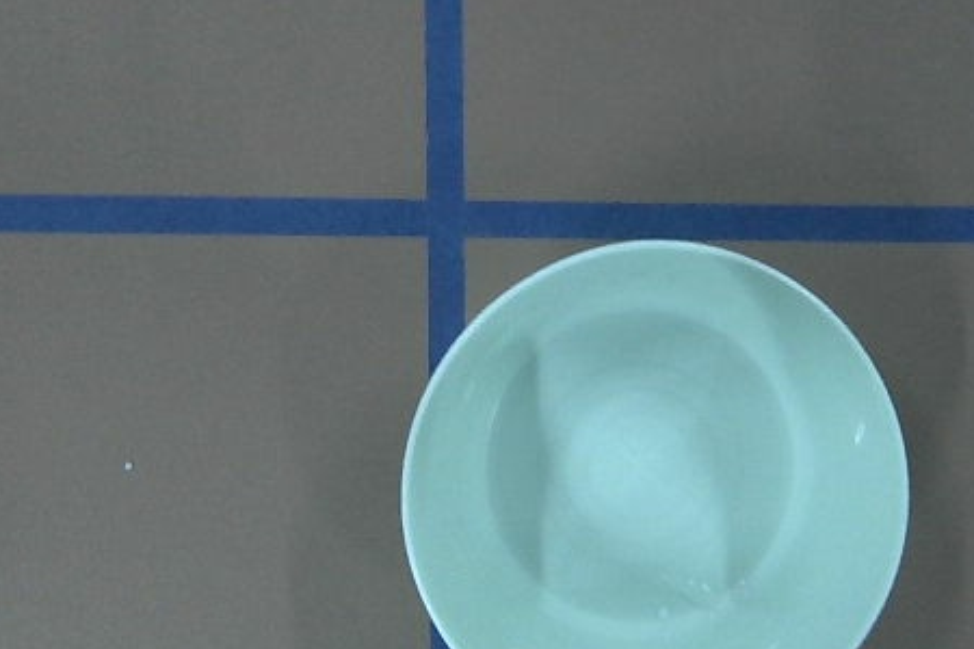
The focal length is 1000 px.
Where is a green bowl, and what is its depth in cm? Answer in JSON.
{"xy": [656, 477], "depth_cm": 27.9}
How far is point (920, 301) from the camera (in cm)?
28.5
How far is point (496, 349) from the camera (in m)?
0.250
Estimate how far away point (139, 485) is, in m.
0.276
